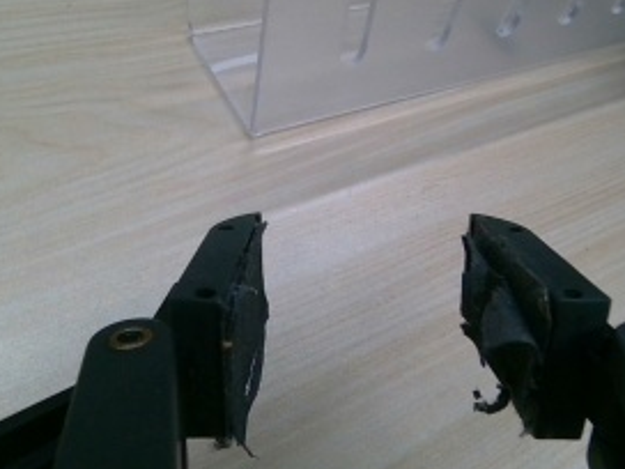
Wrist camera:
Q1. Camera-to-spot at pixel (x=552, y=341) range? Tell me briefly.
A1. About 7.2 cm.

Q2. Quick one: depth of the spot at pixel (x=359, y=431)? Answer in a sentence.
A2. It's about 13.7 cm away.

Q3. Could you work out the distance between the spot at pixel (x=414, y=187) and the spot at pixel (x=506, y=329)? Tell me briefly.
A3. 11.5 cm or so.

